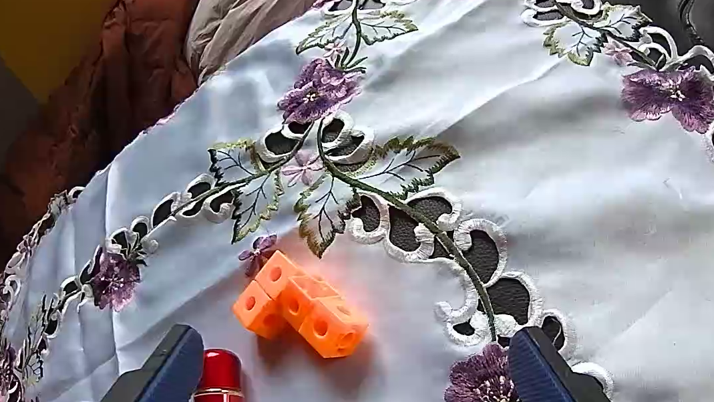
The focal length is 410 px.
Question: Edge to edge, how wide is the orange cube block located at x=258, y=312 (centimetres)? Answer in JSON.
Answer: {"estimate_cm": 3}

